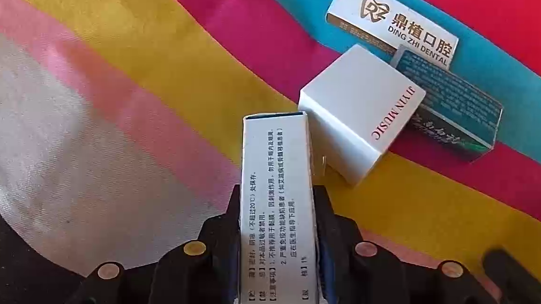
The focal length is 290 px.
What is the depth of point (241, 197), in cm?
9.8
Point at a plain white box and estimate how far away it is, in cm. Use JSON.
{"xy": [358, 103], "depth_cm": 11.3}
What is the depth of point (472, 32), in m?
0.168
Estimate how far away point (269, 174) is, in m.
0.102
